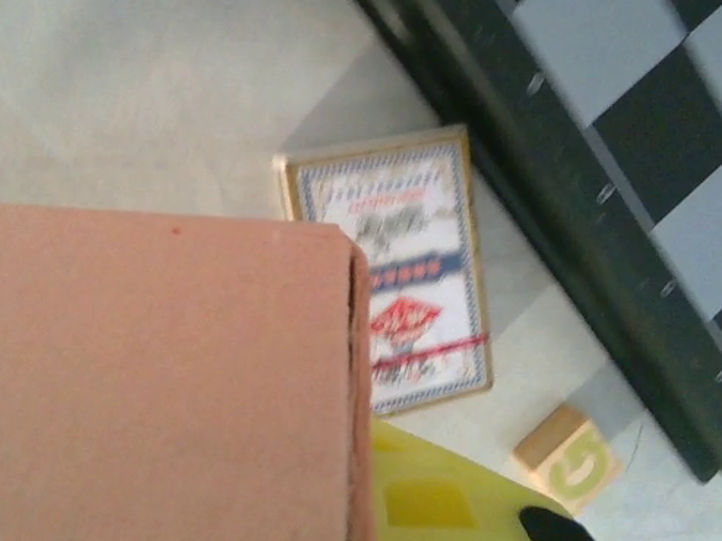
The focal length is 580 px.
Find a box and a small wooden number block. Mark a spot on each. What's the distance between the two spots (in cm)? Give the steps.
Box: at (94, 394), depth ≈ 5.2 cm
Small wooden number block: at (569, 462), depth ≈ 21.2 cm
Difference across the image ≈ 13.6 cm
Depth difference = 21.2 − 5.2 = 16.0 cm
Straight-line distance = √(difference across the image² + depth difference²) = √(13.6² + 16.0²) = 21.0 cm
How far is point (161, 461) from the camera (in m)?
0.050
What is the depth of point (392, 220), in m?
0.177
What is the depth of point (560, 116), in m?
0.160
